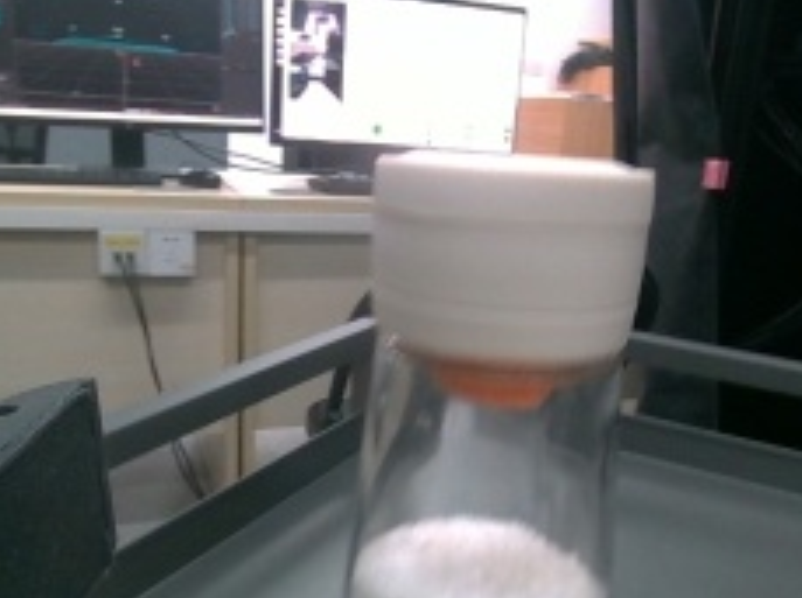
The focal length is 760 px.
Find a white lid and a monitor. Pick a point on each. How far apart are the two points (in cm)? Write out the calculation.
White lid: at (509, 232), depth: about 15.0 cm
Monitor: at (117, 36), depth: about 167.0 cm
Difference across the image: about 93.5 cm
Depth difference = 167.0 - 15.0 = 152.0 cm
Distance = sqrt(difference across the image^2 + depth difference^2) = sqrt(93.5^2 + 152.0^2) = 178.5 cm
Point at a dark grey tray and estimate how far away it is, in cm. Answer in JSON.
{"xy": [751, 589], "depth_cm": 27.9}
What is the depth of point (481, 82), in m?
1.867
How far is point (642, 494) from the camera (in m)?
0.342
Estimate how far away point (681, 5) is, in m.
1.346
